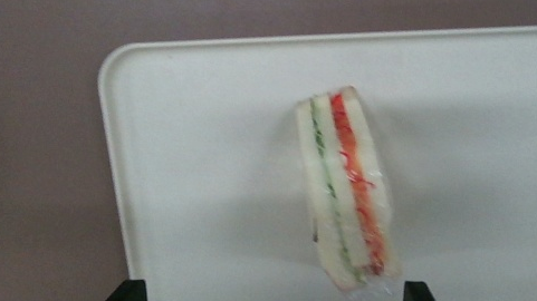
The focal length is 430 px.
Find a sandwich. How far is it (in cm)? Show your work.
Position in the image: (347, 198)
Edge pixels: (331, 94), (363, 284)
Apparent span = √((363 - 331)² + (284 - 94)²) = 193 px
Actual span ≈ 14.4 cm
Distance = focal length × actual span / apparent span = 430 × 14.4 / 193 = 32.1 cm
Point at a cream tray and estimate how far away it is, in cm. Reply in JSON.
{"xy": [197, 153], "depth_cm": 35.4}
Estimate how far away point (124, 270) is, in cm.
38.0
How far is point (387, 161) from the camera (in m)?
0.359
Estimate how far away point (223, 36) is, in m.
0.333
